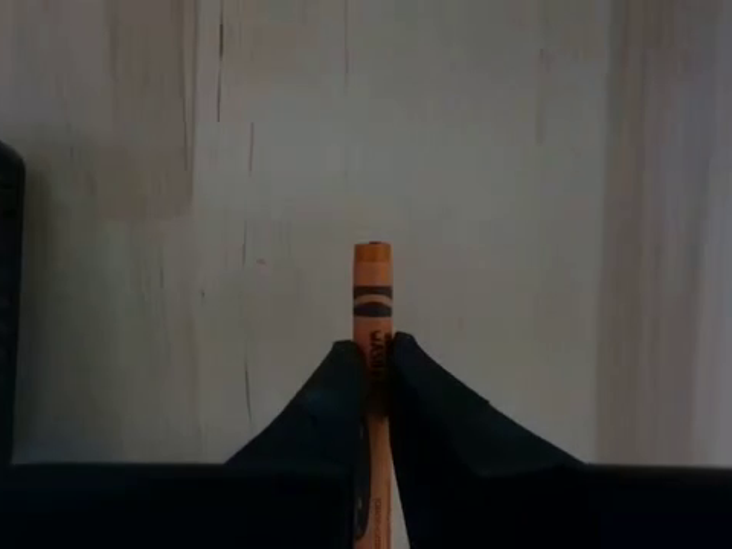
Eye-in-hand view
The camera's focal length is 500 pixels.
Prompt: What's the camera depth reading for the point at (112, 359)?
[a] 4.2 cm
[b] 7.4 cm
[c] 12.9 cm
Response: c

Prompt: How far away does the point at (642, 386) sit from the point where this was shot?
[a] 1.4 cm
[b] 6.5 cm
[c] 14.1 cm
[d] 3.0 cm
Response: c

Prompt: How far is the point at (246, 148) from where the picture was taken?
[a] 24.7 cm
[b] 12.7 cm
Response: b

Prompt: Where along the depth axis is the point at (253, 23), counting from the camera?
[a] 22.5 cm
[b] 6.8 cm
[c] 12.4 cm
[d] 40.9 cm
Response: c

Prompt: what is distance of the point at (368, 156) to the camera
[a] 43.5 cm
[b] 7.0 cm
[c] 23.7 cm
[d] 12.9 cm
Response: d

